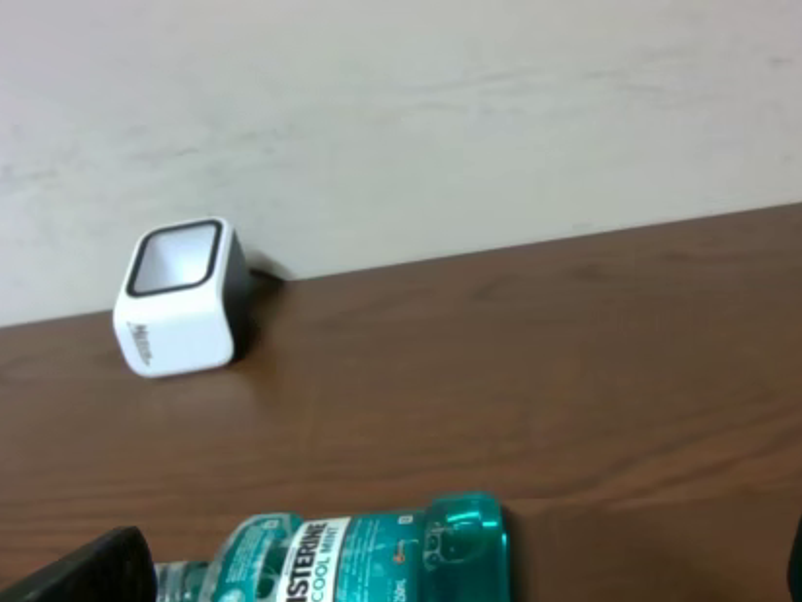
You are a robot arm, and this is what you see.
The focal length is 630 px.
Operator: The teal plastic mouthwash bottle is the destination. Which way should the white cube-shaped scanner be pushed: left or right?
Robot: Right.
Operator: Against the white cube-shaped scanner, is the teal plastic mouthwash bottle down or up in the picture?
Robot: Down.
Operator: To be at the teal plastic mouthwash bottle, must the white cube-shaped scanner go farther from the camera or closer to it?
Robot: Closer.
